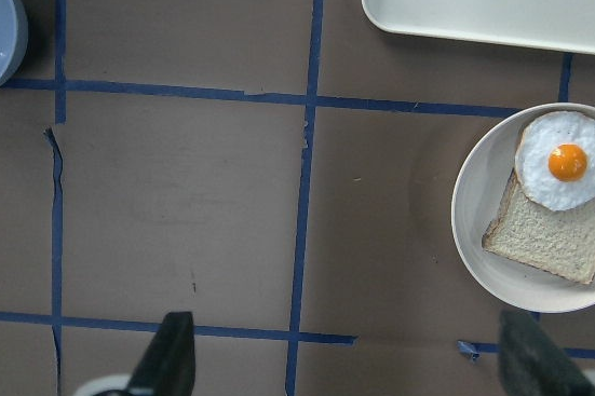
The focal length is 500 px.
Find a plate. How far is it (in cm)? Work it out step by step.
Pixel: (524, 287)
Edge pixels: (548, 105), (548, 312)
Apparent span = 312 − 105 = 207 px
Real span ≈ 19.6 cm
Depth = focal length × real span ÷ apparent span = 500 × 19.6 ÷ 207 = 47.3 cm
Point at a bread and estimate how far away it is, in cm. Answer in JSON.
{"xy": [557, 242], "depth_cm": 47.1}
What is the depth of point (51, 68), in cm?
47.6
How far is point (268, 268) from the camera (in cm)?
49.6
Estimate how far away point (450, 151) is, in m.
0.482
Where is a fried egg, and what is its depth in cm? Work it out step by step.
Pixel: (565, 153)
Edge pixels: (542, 204), (585, 117)
Apparent span = √((585 − 542)² + (204 − 117)²) = 97 px
Real span ≈ 8.8 cm
Depth = focal length × real span ÷ apparent span = 500 × 8.8 ÷ 97 = 45.4 cm
